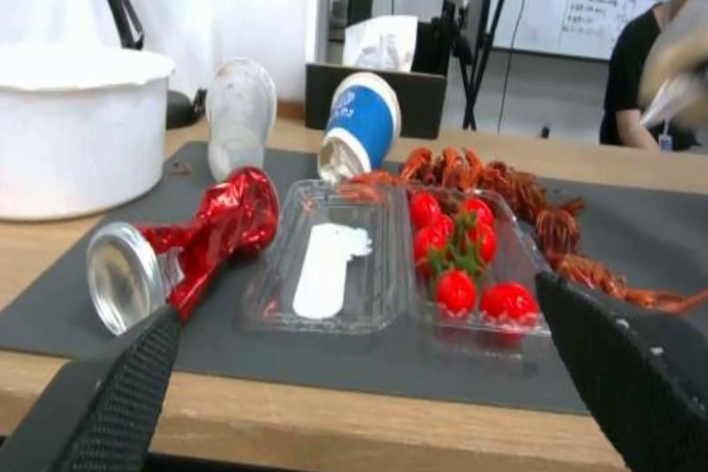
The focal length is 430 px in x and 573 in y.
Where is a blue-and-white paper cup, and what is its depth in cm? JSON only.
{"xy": [364, 122], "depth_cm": 48.1}
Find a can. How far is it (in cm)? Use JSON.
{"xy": [132, 279], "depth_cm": 24.5}
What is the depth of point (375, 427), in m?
0.231
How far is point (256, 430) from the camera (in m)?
0.232
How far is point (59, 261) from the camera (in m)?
0.337
